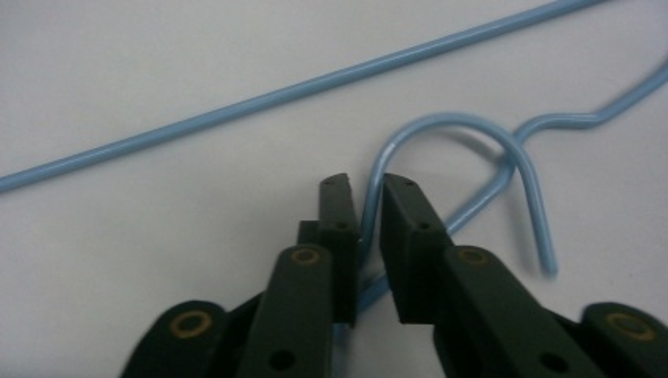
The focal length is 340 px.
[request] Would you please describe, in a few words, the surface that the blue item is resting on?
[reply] A plain white surface
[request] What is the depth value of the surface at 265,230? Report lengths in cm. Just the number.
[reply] 11.5
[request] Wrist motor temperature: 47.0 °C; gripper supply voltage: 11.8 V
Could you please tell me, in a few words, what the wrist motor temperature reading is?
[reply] It is 47.0 °C
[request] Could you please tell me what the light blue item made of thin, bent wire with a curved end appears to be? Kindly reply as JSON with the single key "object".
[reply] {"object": "wire clothes hanger"}
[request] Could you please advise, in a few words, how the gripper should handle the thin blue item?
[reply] Grip gently to avoid bending it
